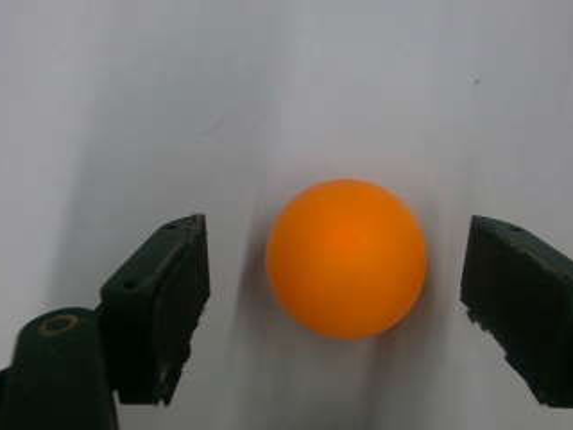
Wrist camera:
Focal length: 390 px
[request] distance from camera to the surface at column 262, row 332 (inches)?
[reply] Roughly 5.0 inches.
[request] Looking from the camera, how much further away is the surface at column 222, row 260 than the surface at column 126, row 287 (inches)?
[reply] Roughly 2.6 inches.
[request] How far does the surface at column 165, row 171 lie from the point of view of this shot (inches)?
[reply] Roughly 5.5 inches.
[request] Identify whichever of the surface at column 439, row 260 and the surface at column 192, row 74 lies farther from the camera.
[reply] The surface at column 192, row 74.
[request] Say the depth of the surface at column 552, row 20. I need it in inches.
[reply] Roughly 4.9 inches.
